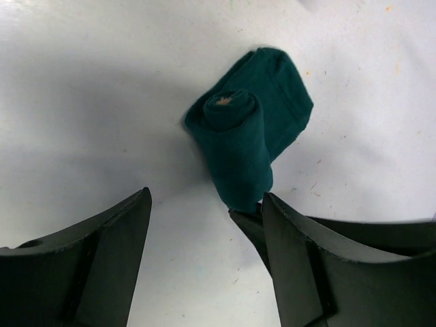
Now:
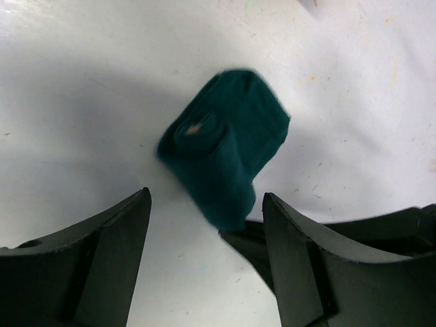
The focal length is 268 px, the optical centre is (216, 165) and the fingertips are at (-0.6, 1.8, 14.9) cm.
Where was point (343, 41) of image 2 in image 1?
[339, 32]
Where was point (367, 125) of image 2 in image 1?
[367, 119]
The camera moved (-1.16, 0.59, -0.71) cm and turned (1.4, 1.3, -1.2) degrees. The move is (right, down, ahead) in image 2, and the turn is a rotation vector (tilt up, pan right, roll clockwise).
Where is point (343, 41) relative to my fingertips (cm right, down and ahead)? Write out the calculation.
Same point in image 1: (339, 32)
Lens distortion: small
Without the rotation = (339, 32) rotated by (-1.4, -1.3, 1.2) degrees = (333, 44)
Disparity in x = 333 - 343 = -10 px
Pixels from centre = 333 - 216 = 117 px
Depth = (focal length × move right - pixels from centre × move ahead) / disparity = (268 × (-1.16) - 117 × (-0.71)) / (-10) = (-310.88 - (-83.07)) / (-10) = -227.81 / (-10) = 22.8 cm
Right of the camera ≈ 10.9 cm
Down from the camera ≈ -10.7 cm
Offset = (right, down, depth) - fingertips = (10.9, -10.7, 22.8) - (-0.6, 1.8, 14.9) = (11.5, -12.5, 7.9) cm
Is that point where the fingertips would close? no
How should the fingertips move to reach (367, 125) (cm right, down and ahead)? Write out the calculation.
Same point in image 1: (367, 119)
Lens distortion: small
Without the rotation = (367, 119) rotated by (-1.4, -1.3, 1.2) degrees = (359, 129)
Disparity in x = 359 - 367 = -8 px, too small to triangulate
Depth ≈ 30.2 cm
Right of the camera ≈ 17.2 cm
Down from the camera ≈ -4.6 cm
Offset = (right, down, depth) - fingertips = (17.2, -4.6, 30.2) - (-0.6, 1.8, 14.9) = (17.8, -6.4, 15.3) cm
Is that point where the fingertips would close? no
